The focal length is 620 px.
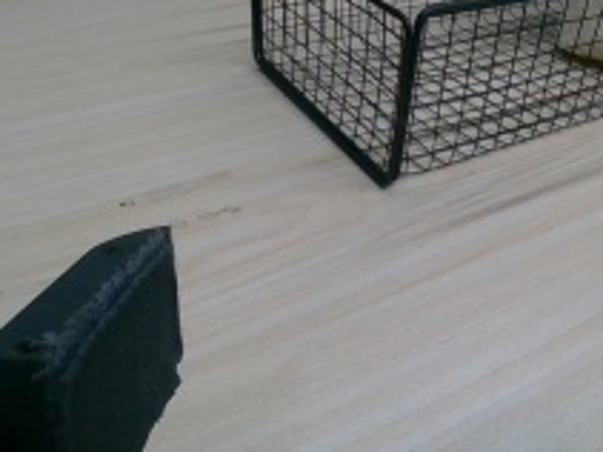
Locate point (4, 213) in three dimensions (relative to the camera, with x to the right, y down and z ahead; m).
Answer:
(-0.125, -0.005, 0.276)

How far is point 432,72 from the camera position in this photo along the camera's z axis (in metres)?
0.38

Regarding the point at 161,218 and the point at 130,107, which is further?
the point at 130,107

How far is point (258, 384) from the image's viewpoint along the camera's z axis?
20.5cm

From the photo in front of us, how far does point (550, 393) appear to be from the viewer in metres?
0.20

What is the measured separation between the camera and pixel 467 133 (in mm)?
322

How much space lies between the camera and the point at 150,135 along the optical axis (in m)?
0.32

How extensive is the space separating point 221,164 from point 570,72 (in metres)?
0.23

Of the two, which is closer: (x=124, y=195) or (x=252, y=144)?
(x=124, y=195)

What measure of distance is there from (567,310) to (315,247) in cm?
10.2

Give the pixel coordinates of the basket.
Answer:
(327,38)

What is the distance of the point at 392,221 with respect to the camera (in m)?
0.27

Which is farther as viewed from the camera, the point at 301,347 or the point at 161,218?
the point at 161,218

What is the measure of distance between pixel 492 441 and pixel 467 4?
0.574 ft

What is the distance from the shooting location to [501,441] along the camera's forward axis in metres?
0.19

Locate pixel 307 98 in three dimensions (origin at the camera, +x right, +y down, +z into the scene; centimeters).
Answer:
(0.4, -6.9, 34.0)

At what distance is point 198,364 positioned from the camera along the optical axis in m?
0.21

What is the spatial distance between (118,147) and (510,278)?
0.20m
